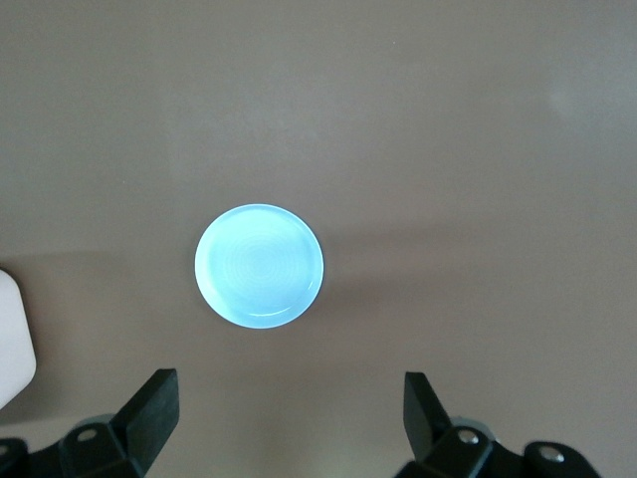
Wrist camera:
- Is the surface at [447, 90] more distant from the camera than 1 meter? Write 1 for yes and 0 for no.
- 0
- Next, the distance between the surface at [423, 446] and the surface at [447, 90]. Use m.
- I'd say 0.529 meters.
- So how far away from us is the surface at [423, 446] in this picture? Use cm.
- It's 12.4 centimeters away.
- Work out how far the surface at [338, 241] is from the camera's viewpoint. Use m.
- Estimated at 0.576 meters.
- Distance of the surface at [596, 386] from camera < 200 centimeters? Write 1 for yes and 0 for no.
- 1
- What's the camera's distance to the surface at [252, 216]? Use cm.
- Approximately 55.9 centimeters.
